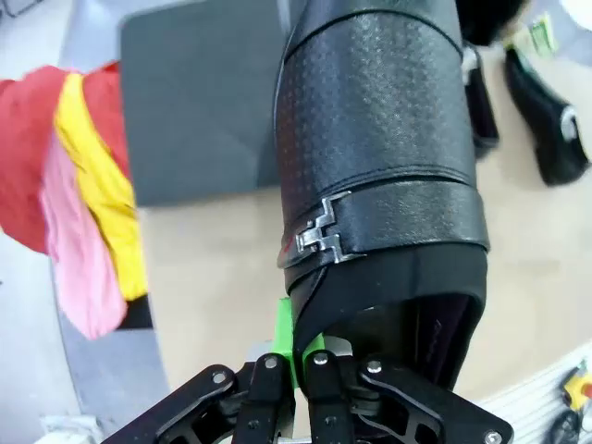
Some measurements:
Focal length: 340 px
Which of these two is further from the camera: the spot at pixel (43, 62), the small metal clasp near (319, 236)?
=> the spot at pixel (43, 62)
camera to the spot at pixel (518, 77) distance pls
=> 463 millimetres
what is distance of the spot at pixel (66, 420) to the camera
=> 1187 millimetres
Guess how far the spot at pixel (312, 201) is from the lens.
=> 117 millimetres
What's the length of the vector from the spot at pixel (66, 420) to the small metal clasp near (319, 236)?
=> 1852 millimetres
